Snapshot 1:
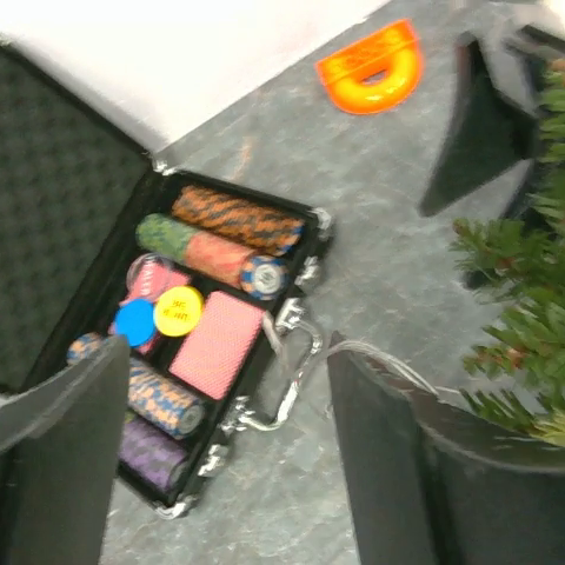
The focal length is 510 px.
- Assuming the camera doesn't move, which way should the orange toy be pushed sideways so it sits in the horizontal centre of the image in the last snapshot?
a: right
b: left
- b
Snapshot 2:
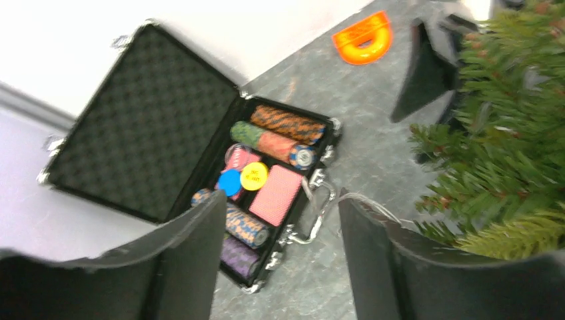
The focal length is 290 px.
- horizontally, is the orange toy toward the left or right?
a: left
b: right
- b
